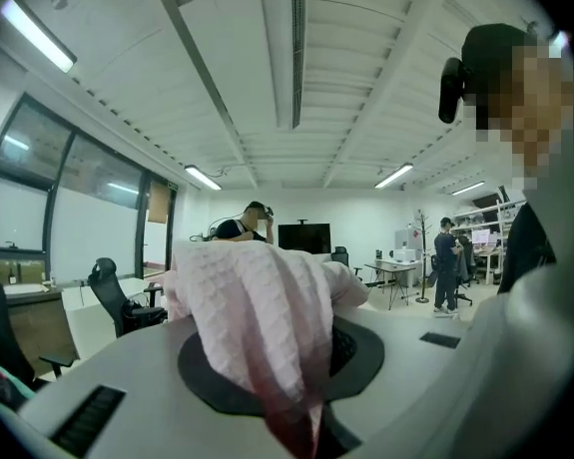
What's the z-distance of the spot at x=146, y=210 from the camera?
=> Depth: 231.8 centimetres.
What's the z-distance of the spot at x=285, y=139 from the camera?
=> Depth: 225.2 centimetres.
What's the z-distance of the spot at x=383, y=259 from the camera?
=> Depth: 388.9 centimetres.
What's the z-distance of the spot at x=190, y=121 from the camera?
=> Depth: 157.3 centimetres.
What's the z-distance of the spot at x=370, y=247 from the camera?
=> Depth: 408.5 centimetres.
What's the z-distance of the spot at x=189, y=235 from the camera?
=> Depth: 341.7 centimetres.
